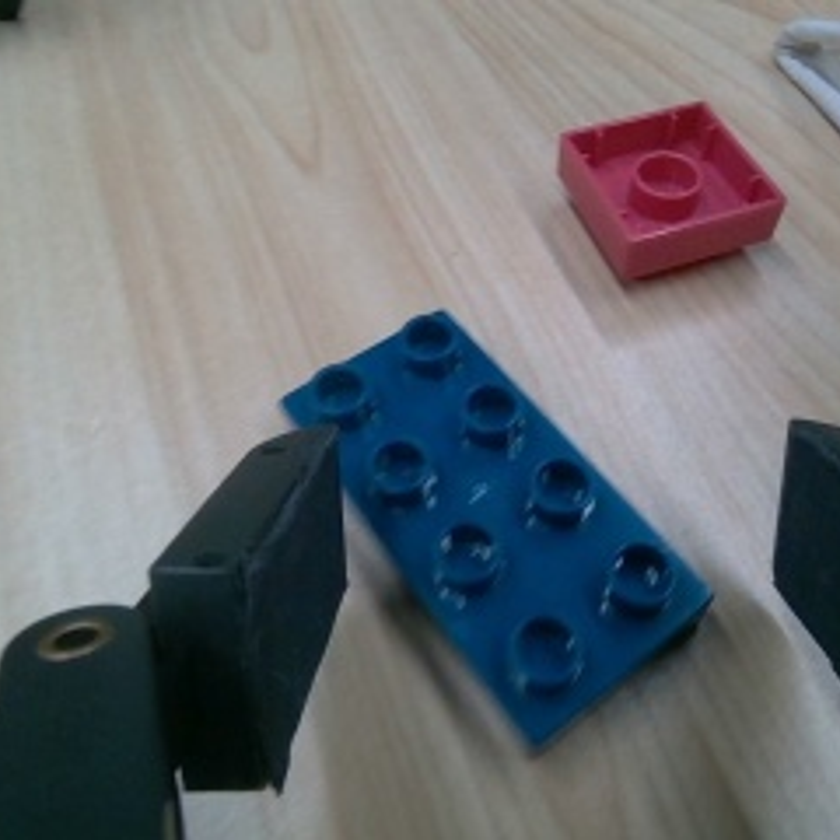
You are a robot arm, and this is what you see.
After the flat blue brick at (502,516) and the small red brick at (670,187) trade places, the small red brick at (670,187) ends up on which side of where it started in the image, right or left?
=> Left
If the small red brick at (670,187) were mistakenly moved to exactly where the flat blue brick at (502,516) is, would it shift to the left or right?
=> Left
